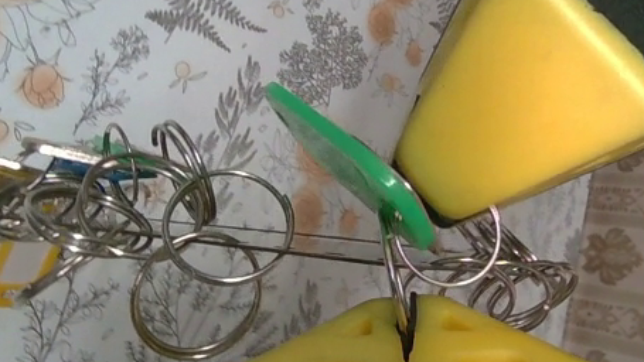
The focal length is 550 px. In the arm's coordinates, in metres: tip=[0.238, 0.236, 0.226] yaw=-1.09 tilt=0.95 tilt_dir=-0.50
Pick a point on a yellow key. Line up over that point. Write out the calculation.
Yellow key: pixel (10, 279)
Going straight down, the gripper lands at: (20, 219)
Gap right in the picture ≈ -0.003 m
Gap up in the picture ≈ -0.025 m
Picture right, in the arm's axes = (cos(yaw), sin(yaw)) = (cos(-1.09), sin(-1.09)) = (0.462, -0.887)
Picture up, in the arm's axes = (-sin(yaw), cos(yaw)) = (0.887, 0.462)
Move = gap right × picture right + gap up × picture up = -0.003 × (0.462, -0.887) + (-0.025) × (0.887, 0.462) = (-0.024, -0.009) m
Target = tip + move = (0.238, 0.236) + (-0.024, -0.009) = (0.214, 0.227) m
Length of the move = √((-0.024)² + (-0.009)²) = 0.026 m
Lined up before the move (within 0.02 m)? 0.026 ≥ 0.02, so no
